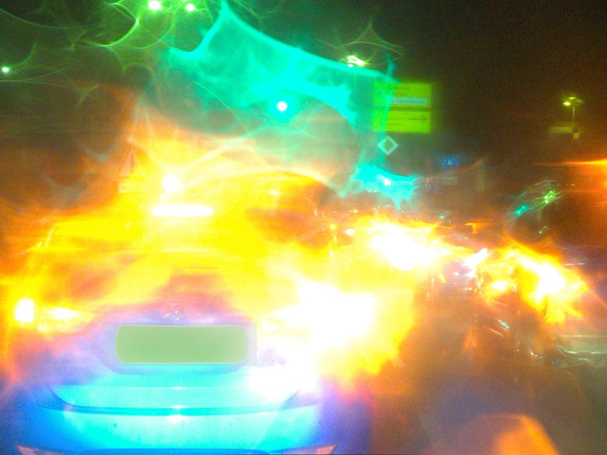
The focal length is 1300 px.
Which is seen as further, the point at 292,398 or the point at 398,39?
the point at 398,39

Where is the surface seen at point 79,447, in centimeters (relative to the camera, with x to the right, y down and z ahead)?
(-97, 95, 564)

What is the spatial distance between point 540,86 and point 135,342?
45.1 m

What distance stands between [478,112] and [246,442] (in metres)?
44.9

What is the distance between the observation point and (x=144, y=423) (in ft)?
18.3

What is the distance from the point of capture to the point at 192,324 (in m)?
5.63

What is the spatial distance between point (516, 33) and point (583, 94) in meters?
3.49

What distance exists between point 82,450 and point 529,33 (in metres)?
45.3

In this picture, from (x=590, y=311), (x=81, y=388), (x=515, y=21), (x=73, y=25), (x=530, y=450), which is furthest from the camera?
(x=515, y=21)

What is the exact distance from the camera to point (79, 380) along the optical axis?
18.5ft

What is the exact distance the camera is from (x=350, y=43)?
162 feet

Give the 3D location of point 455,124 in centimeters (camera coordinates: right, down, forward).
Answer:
(580, -390, 4975)

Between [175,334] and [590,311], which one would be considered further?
[590,311]

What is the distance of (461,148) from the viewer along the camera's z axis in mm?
45941

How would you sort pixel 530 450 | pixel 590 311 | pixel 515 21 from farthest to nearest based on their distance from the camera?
pixel 515 21 > pixel 590 311 > pixel 530 450

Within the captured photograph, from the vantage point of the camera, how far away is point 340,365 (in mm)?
5653

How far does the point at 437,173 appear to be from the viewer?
151 feet

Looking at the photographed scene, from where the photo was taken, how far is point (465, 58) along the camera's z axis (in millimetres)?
49497

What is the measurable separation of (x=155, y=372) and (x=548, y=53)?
4507 cm

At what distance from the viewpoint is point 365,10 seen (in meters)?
49.5

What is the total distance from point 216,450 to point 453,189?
40923mm

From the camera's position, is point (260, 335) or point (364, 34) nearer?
point (260, 335)

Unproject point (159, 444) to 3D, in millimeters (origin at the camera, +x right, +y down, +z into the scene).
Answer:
(-612, 917, 5547)
